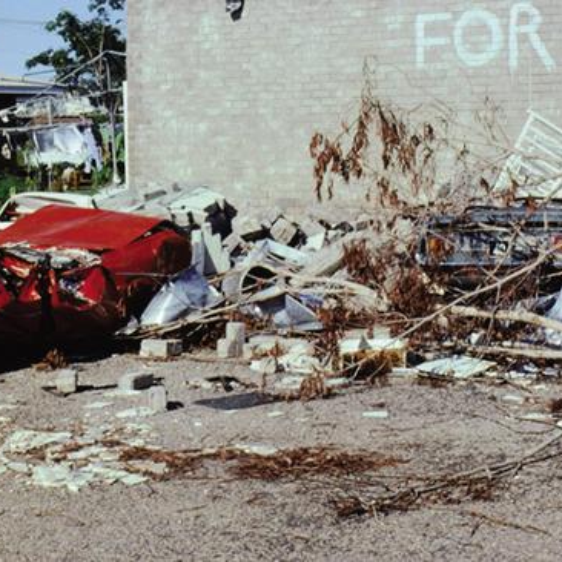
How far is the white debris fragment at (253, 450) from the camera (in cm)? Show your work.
Opposite edges: (233, 446), (278, 451)
Real size ≈ 26.2 cm
Size in the image = √((278 − 233)² + (451 − 446)²) = 45 px
Focal length ≈ 1320 px
Distance from the camera = focal length × real size ÷ size in the image = 1320 × 26.2 ÷ 45 = 768.5 cm
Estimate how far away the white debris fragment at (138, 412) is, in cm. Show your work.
Opposite edges: (115, 415), (157, 411)
Real size ≈ 27.9 cm
Size in the image = √((157 − 115)² + (415 − 411)²) = 42 px
Distance from the camera = focal length × real size ÷ size in the image = 1320 × 27.9 ÷ 42 = 876.9 cm
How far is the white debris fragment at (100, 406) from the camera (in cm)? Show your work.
Opposite edges: (85, 408), (113, 402)
Real size ≈ 19.4 cm
Size in the image = √((113 − 85)² + (408 − 402)²) = 29 px
Distance from the camera = focal length × real size ÷ size in the image = 1320 × 19.4 ÷ 29 = 883.0 cm
